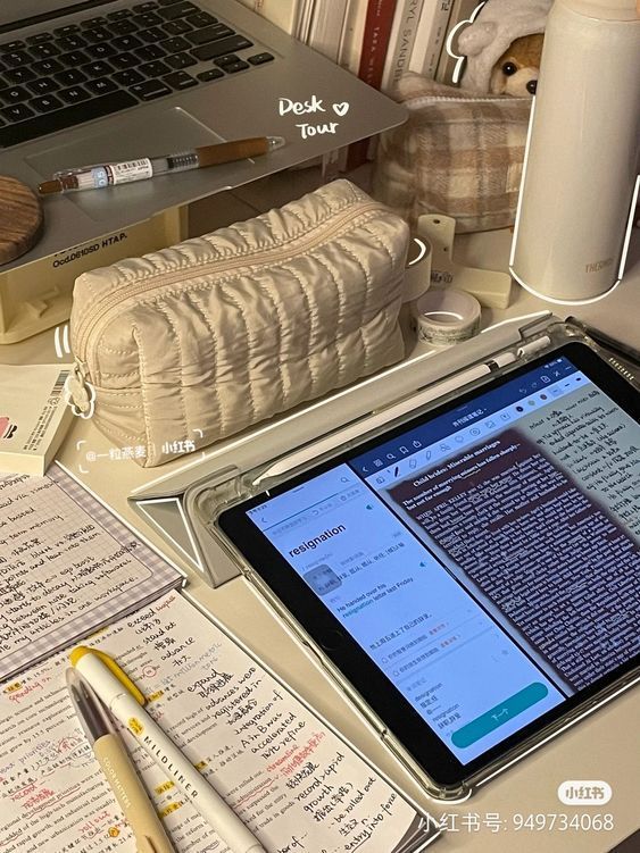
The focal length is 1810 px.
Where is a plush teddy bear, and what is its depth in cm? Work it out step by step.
Location: (518, 67)
Edge pixels: (503, 93), (538, 33)
Apparent size = √((538 - 503)² + (93 - 33)²) = 69 px
Actual size ≈ 4.7 cm
Depth = focal length × actual size / apparent size = 1810 × 4.7 / 69 = 123.3 cm
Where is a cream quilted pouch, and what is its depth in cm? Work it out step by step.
Location: (239, 324)
Edge pixels: (72, 395), (406, 245)
Apparent size = √((406 - 72)² + (395 - 245)²) = 366 px
Actual size ≈ 20.3 cm
Depth = focal length × actual size / apparent size = 1810 × 20.3 / 366 = 100.4 cm
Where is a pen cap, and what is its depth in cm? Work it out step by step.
Location: (104, 676)
Edge pixels: (73, 651), (142, 704)
Apparent size = √((142 - 73)² + (704 - 651)²) = 87 px
Actual size ≈ 4.4 cm
Depth = focal length × actual size / apparent size = 1810 × 4.4 / 87 = 91.5 cm
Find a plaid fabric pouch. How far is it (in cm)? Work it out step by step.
Location: (454, 156)
Edge pixels: (376, 157), (523, 155)
Apparent size = √((523 - 376)² + (157 - 155)²) = 147 px
Actual size ≈ 9.6 cm
Depth = focal length × actual size / apparent size = 1810 × 9.6 / 147 = 118.2 cm
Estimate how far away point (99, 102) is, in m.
1.15
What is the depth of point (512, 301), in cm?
114.3
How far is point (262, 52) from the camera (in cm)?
120.4
